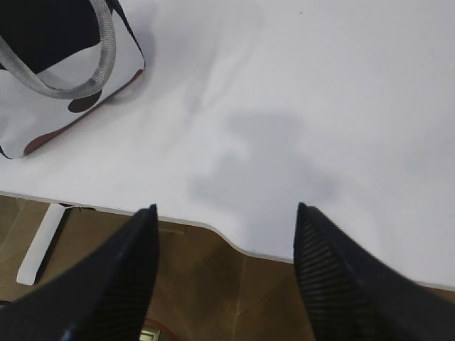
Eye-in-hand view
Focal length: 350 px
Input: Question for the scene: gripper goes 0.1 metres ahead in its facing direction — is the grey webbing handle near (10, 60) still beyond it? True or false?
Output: True
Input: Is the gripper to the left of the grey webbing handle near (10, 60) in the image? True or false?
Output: False
